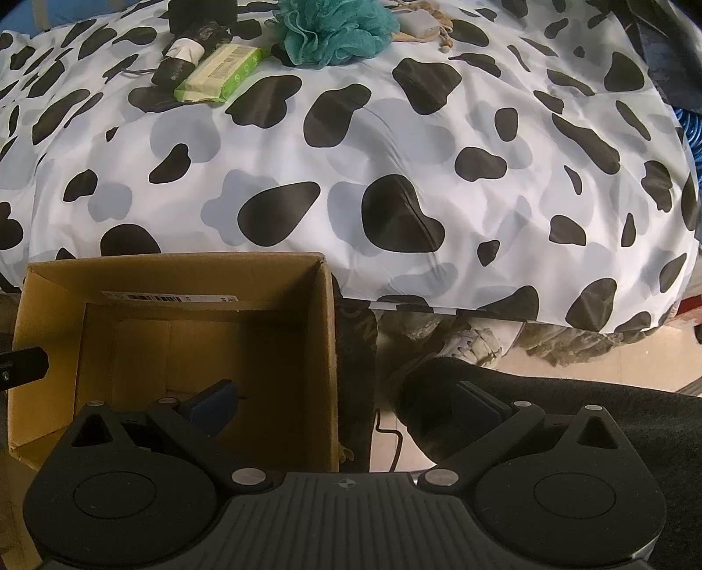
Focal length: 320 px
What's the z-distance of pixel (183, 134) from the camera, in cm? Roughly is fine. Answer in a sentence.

The distance from the camera to pixel (183, 134) is 23 centimeters.

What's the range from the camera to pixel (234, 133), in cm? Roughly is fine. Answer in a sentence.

Along the camera's viewing axis, pixel (234, 133) is 24 centimeters out.

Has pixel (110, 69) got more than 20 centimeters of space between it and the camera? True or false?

true

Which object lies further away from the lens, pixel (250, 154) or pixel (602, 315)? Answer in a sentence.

Of pixel (250, 154) and pixel (602, 315), the camera is farther from pixel (602, 315).

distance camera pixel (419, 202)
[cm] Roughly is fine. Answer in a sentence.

The estimated depth of pixel (419, 202) from the camera is 24 centimeters.

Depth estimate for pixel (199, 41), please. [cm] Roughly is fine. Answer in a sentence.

The depth of pixel (199, 41) is 23 centimeters.

